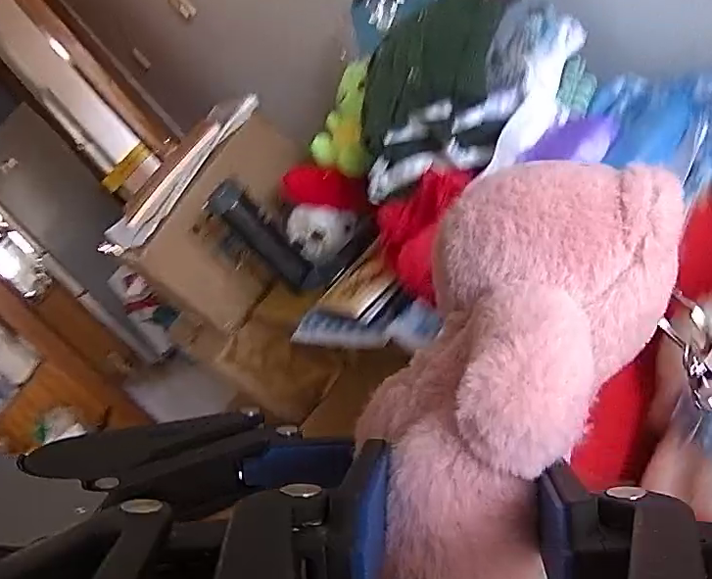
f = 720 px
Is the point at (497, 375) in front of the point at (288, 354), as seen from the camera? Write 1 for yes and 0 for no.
1
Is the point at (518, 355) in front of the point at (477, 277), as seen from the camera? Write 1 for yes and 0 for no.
1
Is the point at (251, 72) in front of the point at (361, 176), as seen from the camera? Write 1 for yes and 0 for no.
0
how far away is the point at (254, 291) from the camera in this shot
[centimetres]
about 132.0cm
